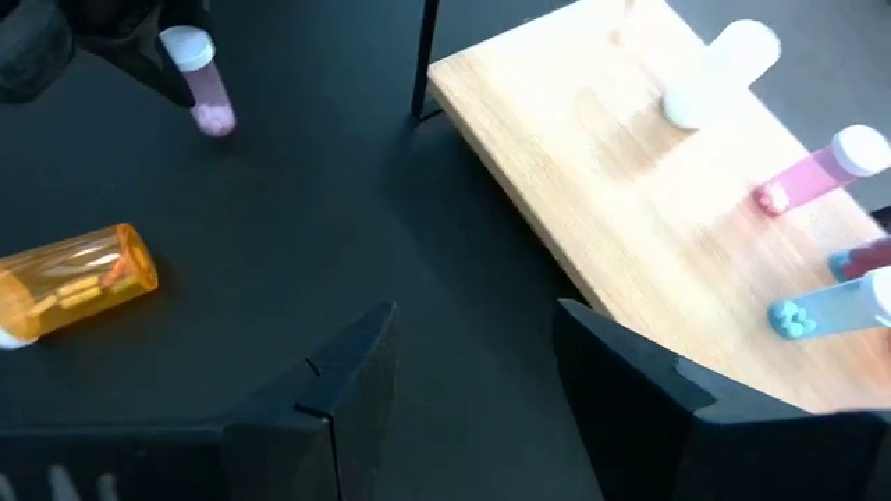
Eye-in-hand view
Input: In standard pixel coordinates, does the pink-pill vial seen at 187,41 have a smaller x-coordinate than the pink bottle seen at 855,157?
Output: yes
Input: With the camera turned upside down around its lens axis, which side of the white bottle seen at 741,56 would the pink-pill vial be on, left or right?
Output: right
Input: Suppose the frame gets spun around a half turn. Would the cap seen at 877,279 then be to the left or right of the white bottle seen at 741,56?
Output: left
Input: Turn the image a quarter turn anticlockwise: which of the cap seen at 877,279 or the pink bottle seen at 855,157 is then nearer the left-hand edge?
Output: the pink bottle
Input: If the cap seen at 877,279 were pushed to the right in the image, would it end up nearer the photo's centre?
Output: no
